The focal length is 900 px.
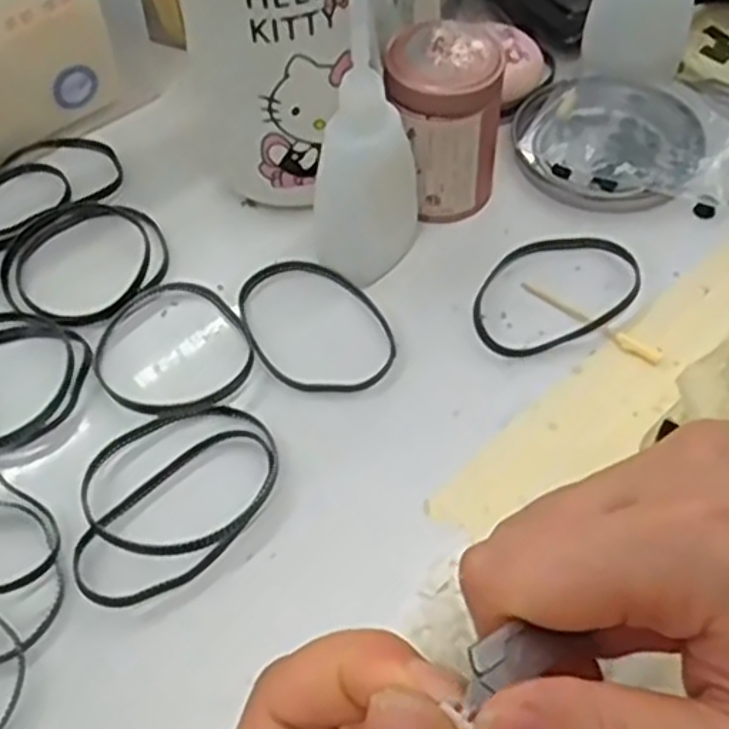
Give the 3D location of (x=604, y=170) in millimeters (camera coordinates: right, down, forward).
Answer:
(100, -81, 373)

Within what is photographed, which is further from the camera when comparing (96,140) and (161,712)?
(96,140)

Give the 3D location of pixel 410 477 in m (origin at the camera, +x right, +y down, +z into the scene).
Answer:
(0.015, 0.037, 0.297)

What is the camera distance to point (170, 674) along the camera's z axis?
0.862 ft

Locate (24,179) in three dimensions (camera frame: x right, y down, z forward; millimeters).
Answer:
(-148, -81, 389)

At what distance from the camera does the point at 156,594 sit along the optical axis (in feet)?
0.90

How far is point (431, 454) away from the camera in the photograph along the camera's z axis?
0.30 m

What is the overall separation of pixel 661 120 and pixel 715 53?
69mm

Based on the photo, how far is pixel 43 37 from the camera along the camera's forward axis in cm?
37.1

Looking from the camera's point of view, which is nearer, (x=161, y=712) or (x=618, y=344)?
(x=161, y=712)

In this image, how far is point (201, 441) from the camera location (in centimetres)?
30.3

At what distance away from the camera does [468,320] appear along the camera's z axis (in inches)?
13.22

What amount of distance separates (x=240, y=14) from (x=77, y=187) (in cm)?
12.3

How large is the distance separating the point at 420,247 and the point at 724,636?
0.22 metres

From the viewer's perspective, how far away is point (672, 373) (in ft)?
1.05

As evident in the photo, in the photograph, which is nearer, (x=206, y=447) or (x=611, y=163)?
(x=206, y=447)

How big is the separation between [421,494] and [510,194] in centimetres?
14.6

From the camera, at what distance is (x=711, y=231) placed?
35.2 centimetres

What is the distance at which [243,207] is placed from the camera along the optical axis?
1.240 ft

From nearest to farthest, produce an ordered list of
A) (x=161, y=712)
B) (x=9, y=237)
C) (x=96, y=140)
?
(x=161, y=712) < (x=9, y=237) < (x=96, y=140)

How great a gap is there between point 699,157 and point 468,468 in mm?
176

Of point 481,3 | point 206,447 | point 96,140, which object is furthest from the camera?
point 481,3

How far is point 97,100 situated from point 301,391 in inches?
7.35
